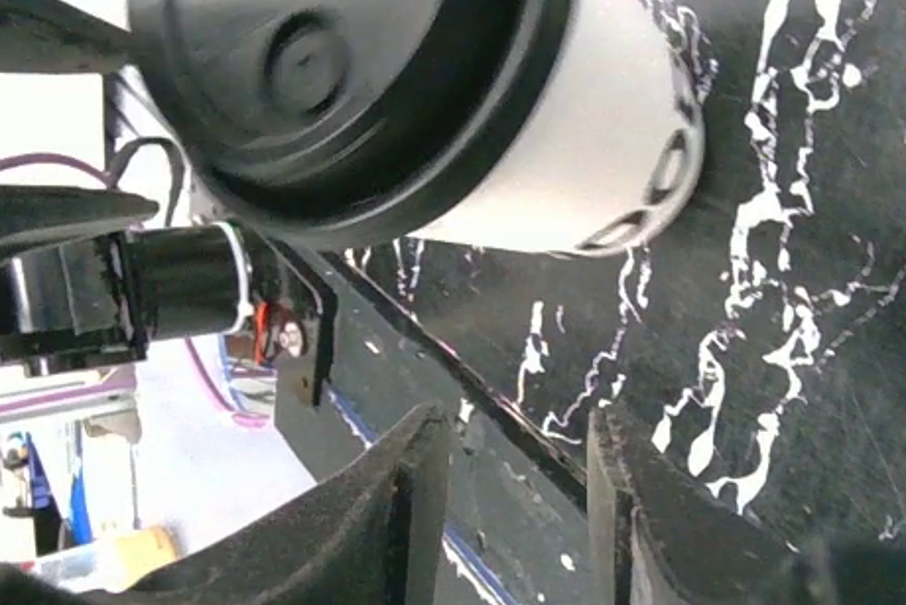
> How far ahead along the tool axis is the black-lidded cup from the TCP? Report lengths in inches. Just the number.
1.0
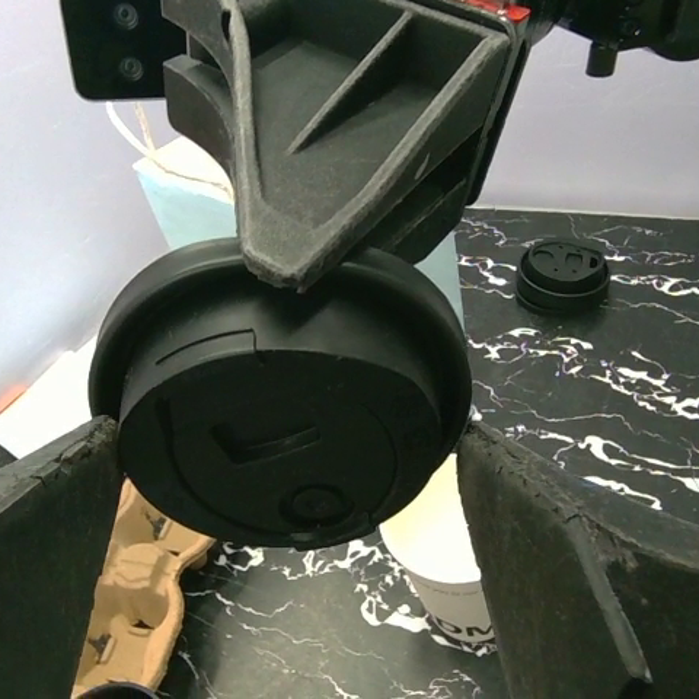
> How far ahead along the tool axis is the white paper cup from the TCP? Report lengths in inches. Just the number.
2.8
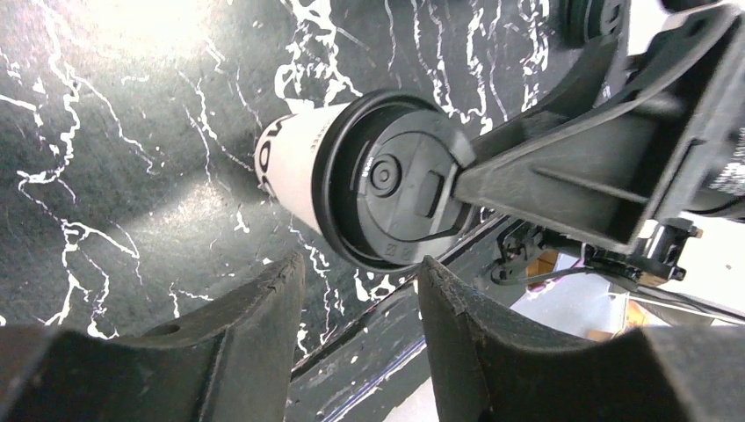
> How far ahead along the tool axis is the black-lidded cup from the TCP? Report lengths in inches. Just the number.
1.2
